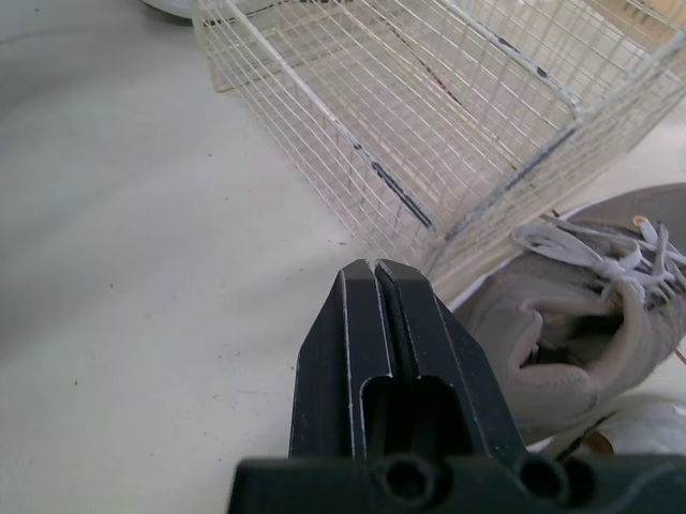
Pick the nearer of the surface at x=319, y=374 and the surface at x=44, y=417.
That would be the surface at x=319, y=374.
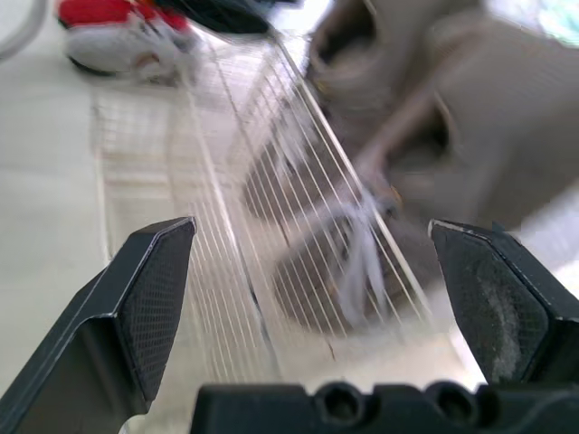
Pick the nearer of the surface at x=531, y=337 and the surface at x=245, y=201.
That would be the surface at x=531, y=337.
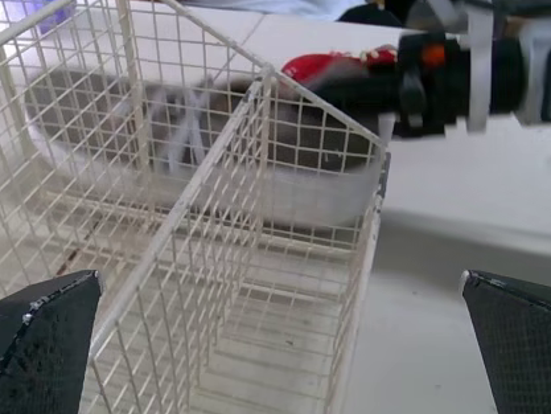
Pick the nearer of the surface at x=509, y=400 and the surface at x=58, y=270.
That would be the surface at x=509, y=400.
